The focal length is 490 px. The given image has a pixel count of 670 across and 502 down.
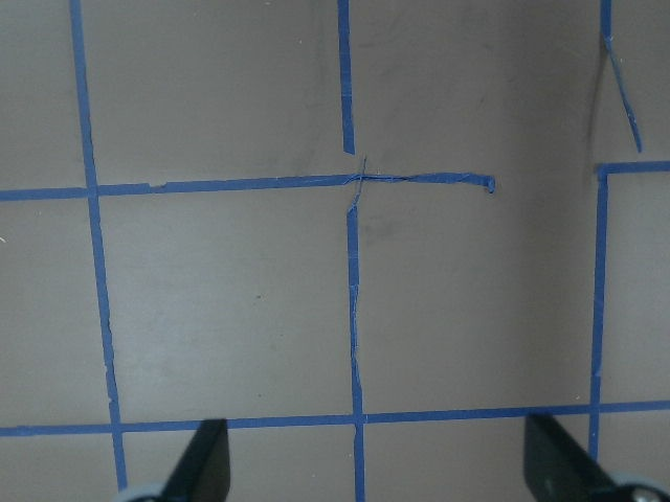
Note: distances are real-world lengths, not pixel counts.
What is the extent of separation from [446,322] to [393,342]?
0.056 meters

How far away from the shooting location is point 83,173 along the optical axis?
0.458 m

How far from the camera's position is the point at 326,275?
0.471m

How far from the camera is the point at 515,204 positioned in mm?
461

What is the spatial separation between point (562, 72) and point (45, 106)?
478 millimetres

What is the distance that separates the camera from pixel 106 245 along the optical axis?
0.468 m

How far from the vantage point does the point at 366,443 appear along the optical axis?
495 millimetres

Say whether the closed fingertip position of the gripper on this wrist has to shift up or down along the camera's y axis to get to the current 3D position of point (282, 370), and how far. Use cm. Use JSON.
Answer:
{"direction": "down", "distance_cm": 6.0}

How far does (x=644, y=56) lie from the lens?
1.445 feet

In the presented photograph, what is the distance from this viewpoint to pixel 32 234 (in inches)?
18.37

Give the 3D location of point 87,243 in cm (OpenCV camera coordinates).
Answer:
(-24.0, -0.9, 46.8)

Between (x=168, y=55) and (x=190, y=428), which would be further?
(x=190, y=428)

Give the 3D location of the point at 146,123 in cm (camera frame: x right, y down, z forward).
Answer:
(-17.7, -12.0, 45.2)

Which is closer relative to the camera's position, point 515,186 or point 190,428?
point 515,186

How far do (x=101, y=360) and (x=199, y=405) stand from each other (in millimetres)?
107

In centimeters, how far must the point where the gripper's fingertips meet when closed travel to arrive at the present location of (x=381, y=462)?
37.4

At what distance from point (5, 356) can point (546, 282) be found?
0.540 metres

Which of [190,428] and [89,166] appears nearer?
[89,166]

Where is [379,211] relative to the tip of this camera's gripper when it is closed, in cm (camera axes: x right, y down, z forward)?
(2.9, -9.7, 30.2)

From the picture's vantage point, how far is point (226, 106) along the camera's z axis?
1.473 ft

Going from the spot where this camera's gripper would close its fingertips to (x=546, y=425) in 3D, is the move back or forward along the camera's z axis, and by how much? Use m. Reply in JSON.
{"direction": "back", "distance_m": 0.025}

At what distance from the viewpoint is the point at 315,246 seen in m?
0.467

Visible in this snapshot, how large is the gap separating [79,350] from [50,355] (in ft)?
0.096

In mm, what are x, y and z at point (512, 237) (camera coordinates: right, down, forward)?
(168, -14, 465)

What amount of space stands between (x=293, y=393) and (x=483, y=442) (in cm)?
19.9
